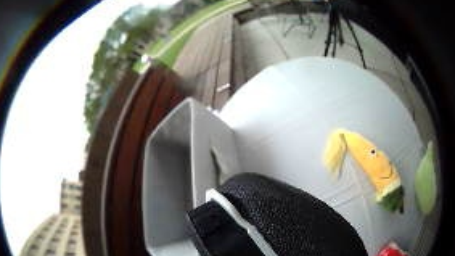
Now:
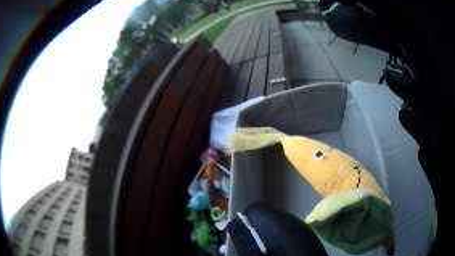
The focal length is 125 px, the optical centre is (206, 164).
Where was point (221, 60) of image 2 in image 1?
[177, 78]
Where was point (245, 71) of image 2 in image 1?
[199, 83]
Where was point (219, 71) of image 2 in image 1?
[176, 89]
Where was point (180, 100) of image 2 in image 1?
[143, 124]
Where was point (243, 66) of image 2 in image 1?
[199, 78]
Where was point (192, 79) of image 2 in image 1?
[151, 103]
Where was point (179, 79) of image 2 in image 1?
[139, 106]
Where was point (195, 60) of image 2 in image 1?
[152, 85]
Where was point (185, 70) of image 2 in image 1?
[144, 96]
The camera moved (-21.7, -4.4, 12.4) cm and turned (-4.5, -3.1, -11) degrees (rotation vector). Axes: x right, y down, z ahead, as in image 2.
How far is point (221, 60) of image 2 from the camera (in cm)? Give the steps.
Same point in image 1: (177, 78)
Lens distortion: too large to triangulate
Estimated depth: about 108.4 cm
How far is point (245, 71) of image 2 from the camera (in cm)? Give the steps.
Same point in image 1: (199, 83)
Lens distortion: too large to triangulate
Estimated depth: about 103.1 cm
